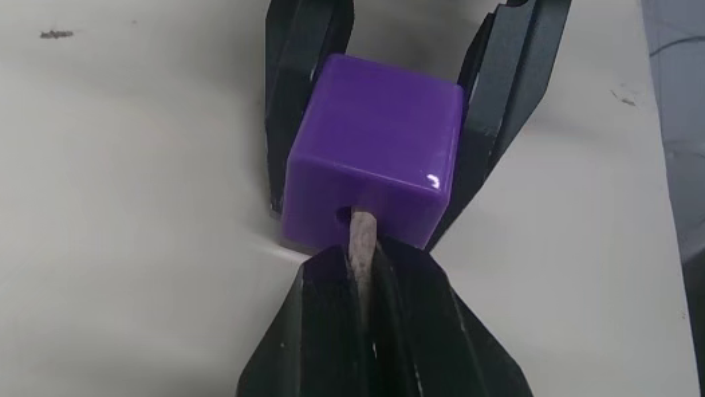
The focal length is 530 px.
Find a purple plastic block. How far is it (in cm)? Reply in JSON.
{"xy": [375, 141], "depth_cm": 9.2}
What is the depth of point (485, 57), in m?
0.100
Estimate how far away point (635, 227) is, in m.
0.121
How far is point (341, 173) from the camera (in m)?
0.090
